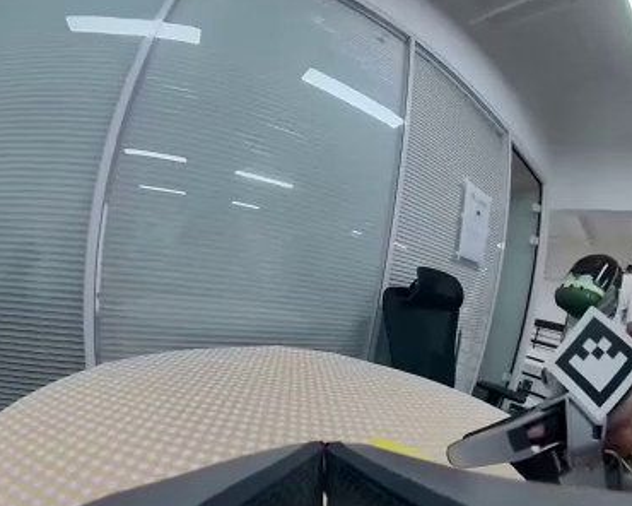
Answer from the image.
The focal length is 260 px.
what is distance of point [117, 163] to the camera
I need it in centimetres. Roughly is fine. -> 67
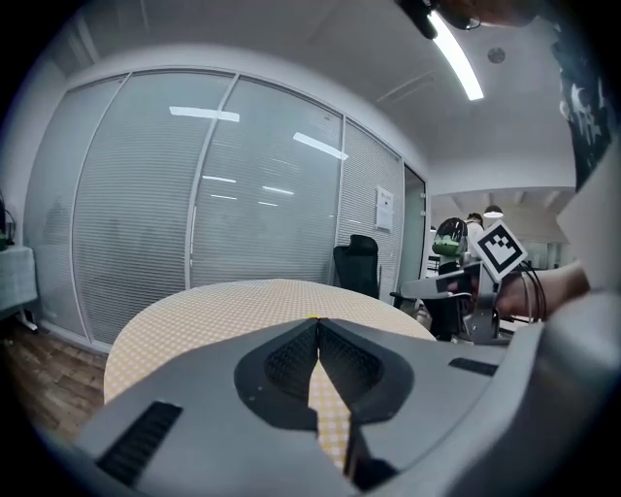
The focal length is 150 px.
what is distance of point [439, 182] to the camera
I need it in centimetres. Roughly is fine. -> 202
